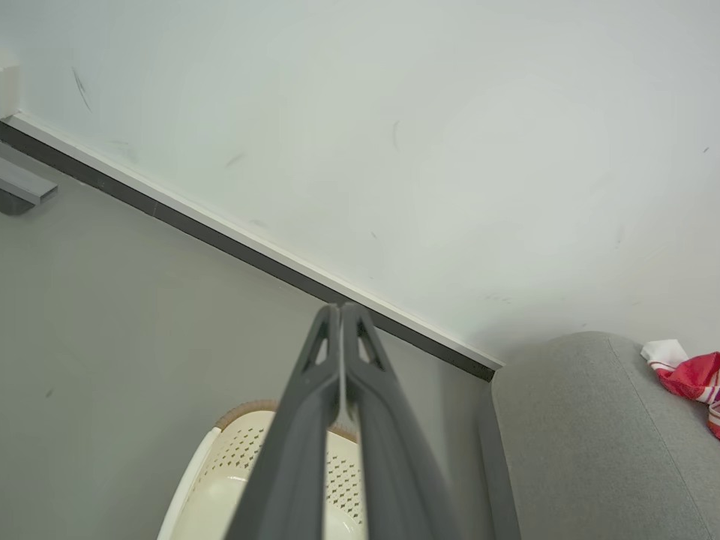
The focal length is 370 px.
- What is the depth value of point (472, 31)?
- 50.1 cm
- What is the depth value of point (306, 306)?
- 75.9 cm
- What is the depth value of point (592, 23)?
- 48.9 cm
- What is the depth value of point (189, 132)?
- 60.0 cm
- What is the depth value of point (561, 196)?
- 63.0 cm
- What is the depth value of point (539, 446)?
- 56.7 cm
